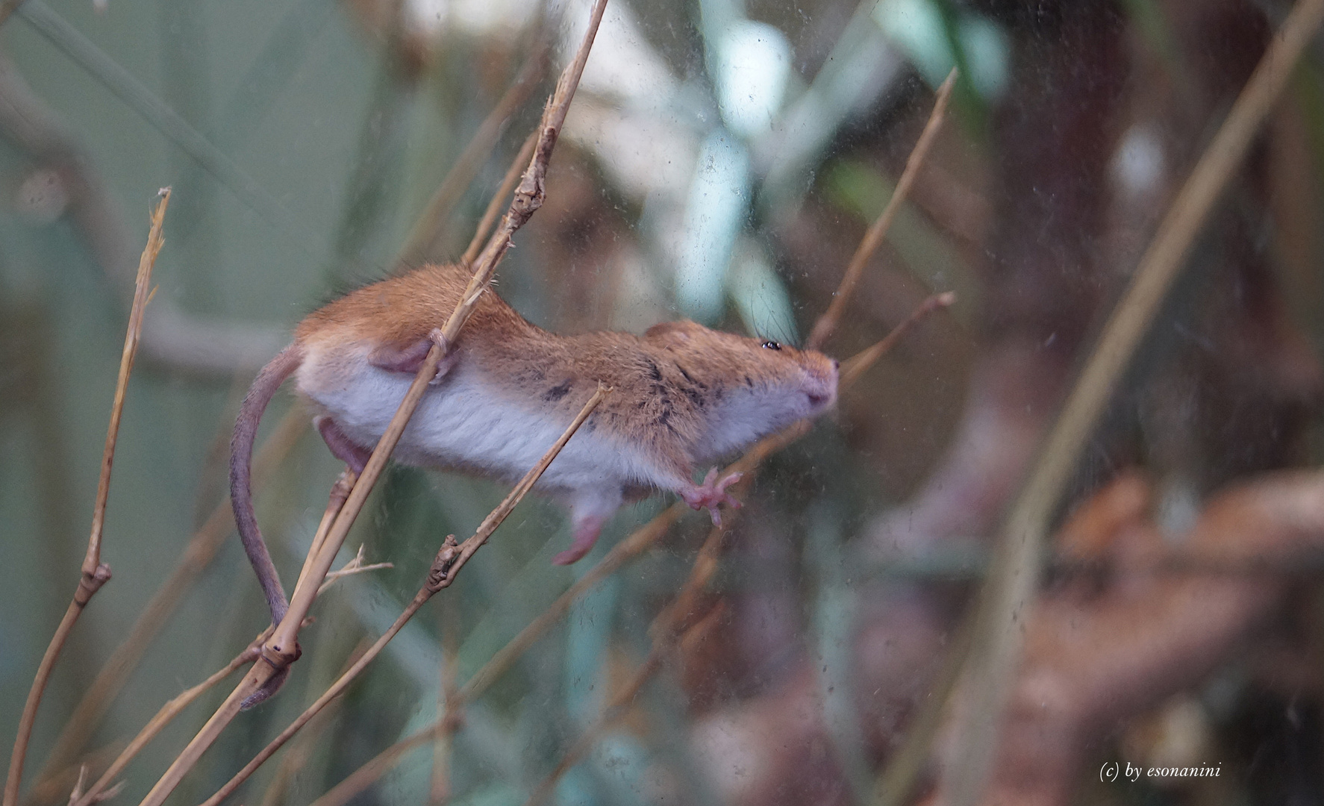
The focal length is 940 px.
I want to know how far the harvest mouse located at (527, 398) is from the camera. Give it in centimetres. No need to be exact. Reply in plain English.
Measured from the camera, the harvest mouse located at (527, 398) is 11 centimetres away.
